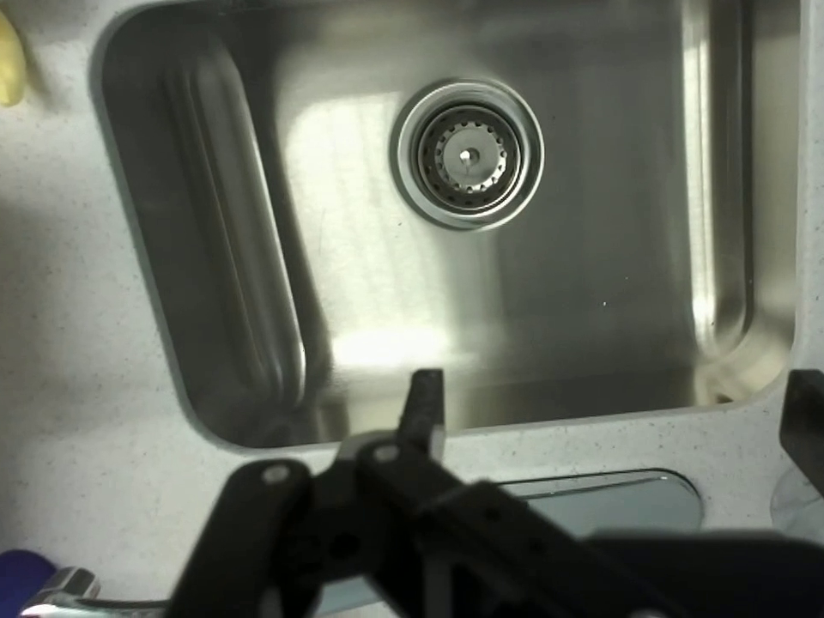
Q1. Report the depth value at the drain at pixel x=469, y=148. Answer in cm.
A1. 51cm from the camera.

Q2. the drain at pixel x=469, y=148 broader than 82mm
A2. Yes

